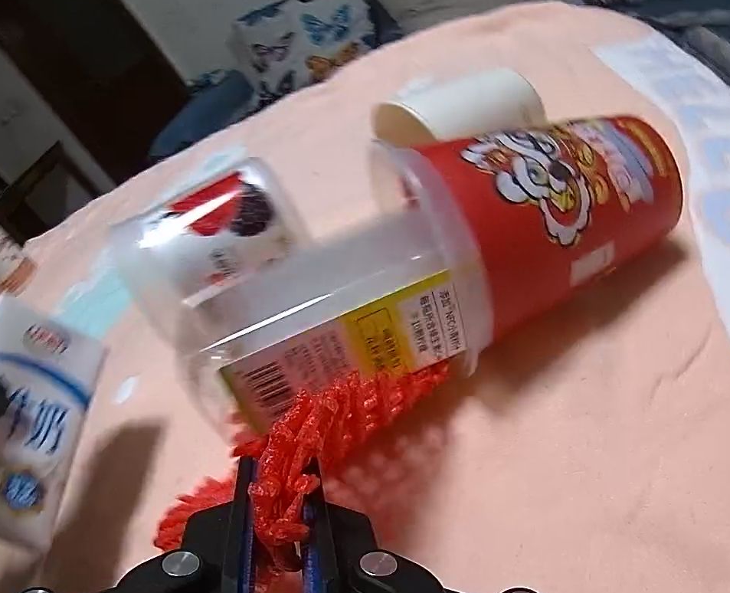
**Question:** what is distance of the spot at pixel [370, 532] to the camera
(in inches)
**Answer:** 3.4 inches.

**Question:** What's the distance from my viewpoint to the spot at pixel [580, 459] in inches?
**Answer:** 5.7 inches.

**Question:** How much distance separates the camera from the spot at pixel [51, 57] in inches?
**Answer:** 81.0 inches.

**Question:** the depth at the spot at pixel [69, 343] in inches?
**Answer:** 7.9 inches.

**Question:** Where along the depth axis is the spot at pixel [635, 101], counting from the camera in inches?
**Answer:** 11.1 inches.

